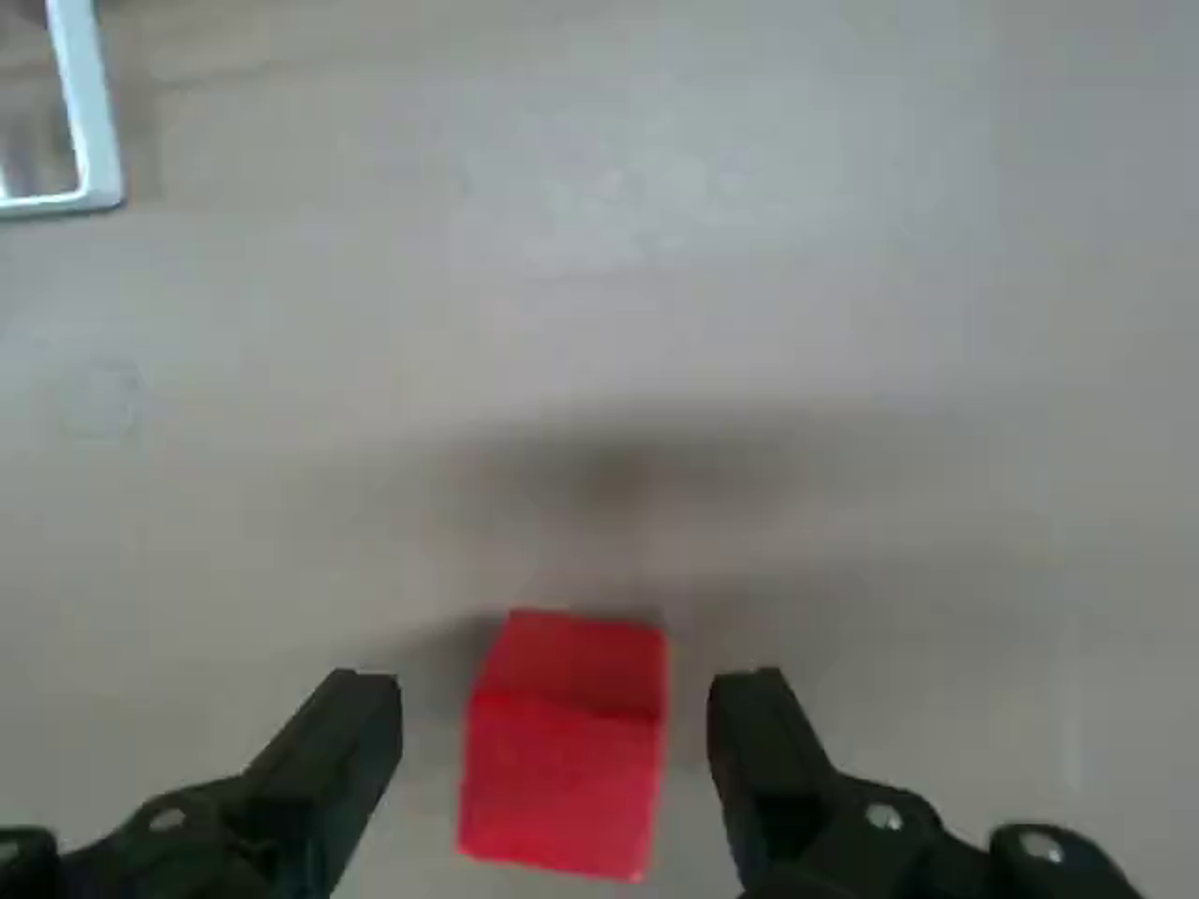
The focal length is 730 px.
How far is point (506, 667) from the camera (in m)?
0.18
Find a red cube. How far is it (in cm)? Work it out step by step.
Pixel: (562, 744)
Endpoints: (465, 731), (664, 756)
Size in pixels = sqrt((664 - 465)**2 + (756 - 731)**2) = 201 px
Real size ~ 4.6 cm
Depth = focal length * real size / size in pixels = 730 * 4.6 / 201 = 16.7 cm
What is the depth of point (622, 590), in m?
0.22
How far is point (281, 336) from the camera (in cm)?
21.1
